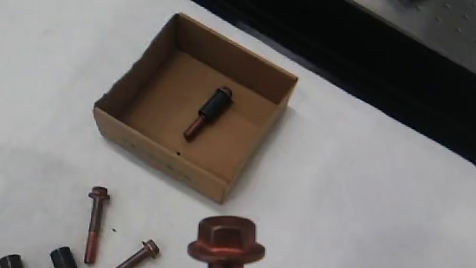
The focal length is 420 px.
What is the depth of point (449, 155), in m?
0.473
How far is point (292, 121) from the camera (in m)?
0.470
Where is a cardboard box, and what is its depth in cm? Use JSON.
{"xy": [147, 108], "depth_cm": 45.7}
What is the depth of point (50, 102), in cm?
45.1
